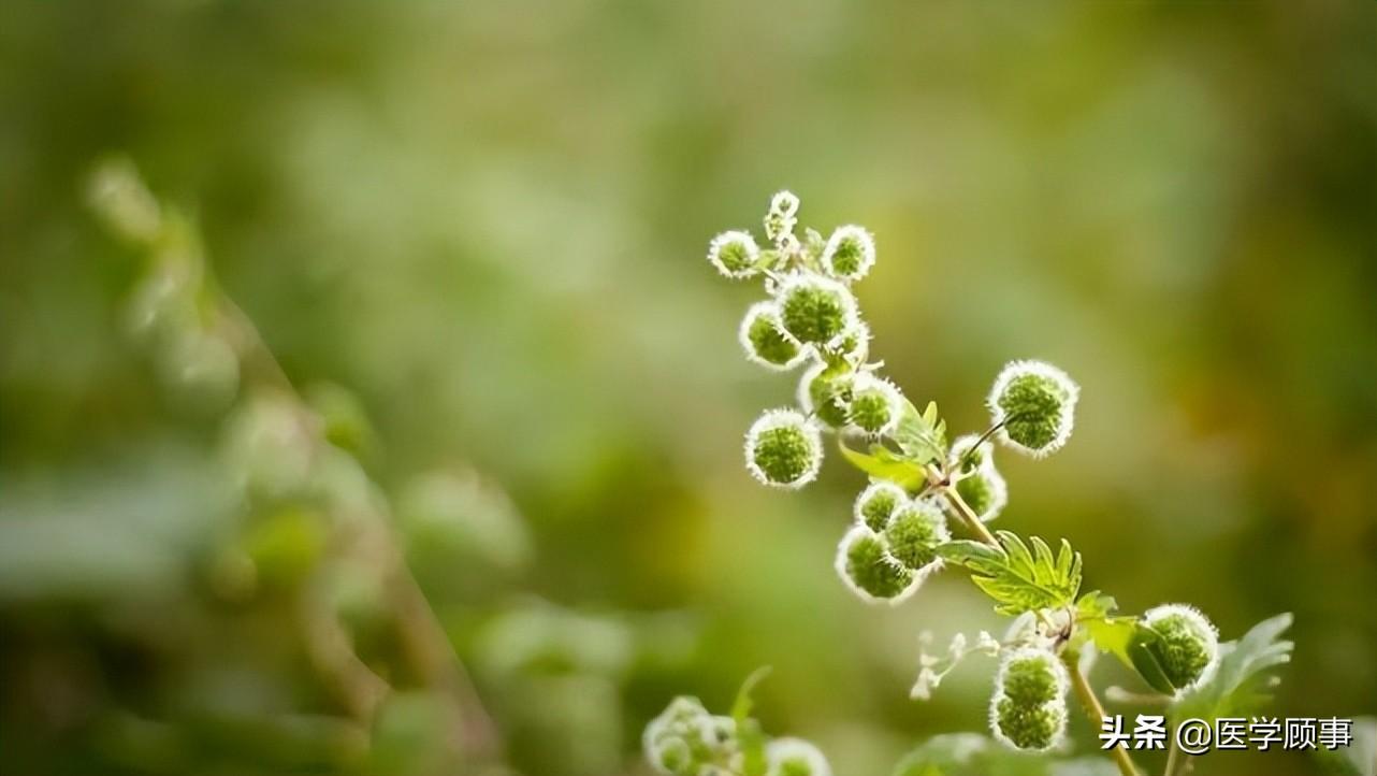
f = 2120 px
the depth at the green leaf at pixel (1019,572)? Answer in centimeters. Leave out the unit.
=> 27.5
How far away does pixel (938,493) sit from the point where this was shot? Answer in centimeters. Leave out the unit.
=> 27.9
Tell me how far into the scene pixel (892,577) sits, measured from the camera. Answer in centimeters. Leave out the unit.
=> 27.9
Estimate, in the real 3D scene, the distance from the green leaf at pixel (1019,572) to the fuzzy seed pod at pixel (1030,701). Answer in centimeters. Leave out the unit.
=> 1.6
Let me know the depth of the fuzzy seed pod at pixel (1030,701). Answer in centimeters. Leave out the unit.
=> 27.4
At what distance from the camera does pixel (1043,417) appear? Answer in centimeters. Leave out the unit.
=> 28.1
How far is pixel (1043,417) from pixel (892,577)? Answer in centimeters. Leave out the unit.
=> 2.9
